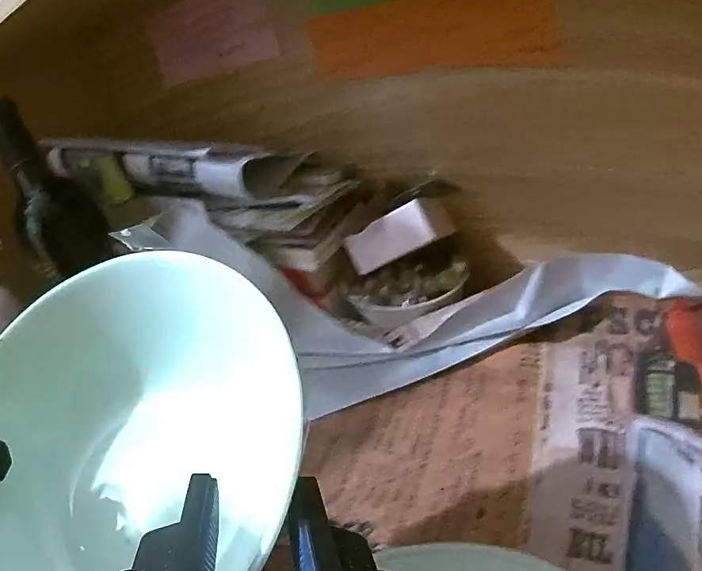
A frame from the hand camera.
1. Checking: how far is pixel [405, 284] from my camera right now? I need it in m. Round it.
0.38
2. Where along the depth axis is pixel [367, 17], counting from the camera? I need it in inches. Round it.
14
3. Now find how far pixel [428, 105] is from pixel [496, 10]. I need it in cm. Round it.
10
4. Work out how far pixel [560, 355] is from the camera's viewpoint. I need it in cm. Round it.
35
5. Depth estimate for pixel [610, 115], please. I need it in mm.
326
